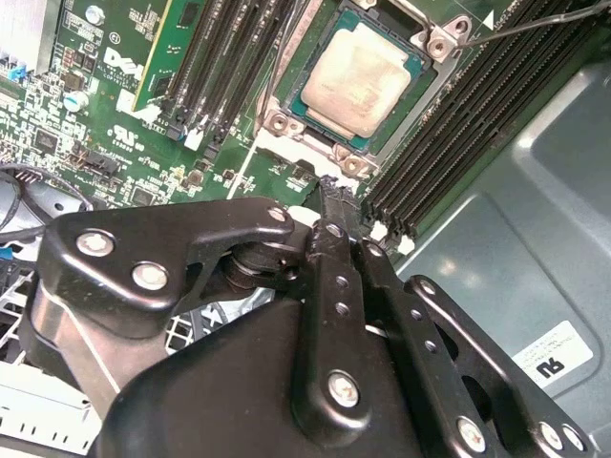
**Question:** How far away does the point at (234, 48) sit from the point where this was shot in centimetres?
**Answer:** 18.0 centimeters

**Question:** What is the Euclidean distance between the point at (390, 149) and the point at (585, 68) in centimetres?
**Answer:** 10.0 centimeters

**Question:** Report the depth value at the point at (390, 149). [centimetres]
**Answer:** 20.8 centimeters

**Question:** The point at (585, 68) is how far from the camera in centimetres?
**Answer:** 18.3 centimeters

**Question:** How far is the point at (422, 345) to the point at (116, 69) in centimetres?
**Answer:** 19.1 centimeters

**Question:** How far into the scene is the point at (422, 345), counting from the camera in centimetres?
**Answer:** 8.2 centimeters

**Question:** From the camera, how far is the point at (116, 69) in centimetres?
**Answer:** 18.8 centimeters

